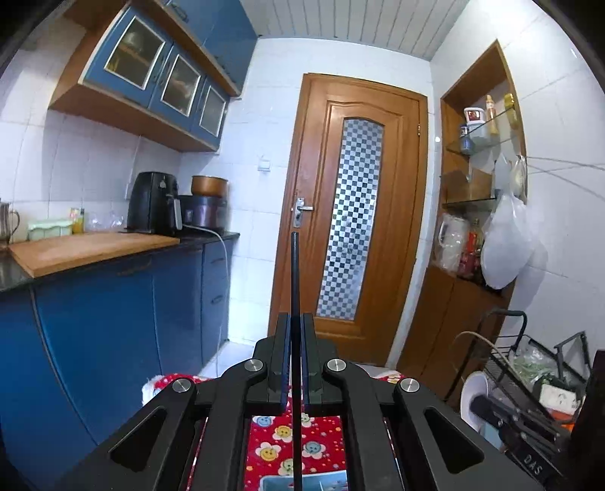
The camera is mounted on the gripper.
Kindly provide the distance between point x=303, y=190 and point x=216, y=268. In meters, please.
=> 0.676 m
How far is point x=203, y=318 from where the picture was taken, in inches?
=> 46.0 in
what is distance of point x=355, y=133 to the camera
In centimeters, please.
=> 126.9 cm
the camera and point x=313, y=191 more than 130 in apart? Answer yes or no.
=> no
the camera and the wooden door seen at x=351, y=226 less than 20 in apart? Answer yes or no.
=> no
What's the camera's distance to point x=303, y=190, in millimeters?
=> 1355 mm
